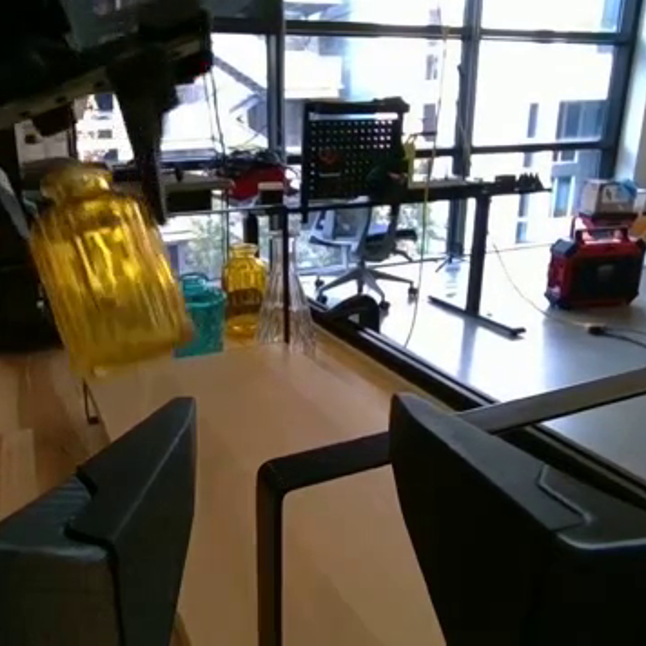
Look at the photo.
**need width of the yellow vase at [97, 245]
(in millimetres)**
Close to 58 mm.

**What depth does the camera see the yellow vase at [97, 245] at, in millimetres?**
I'd say 270 mm.

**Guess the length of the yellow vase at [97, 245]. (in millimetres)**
Around 99 mm long.

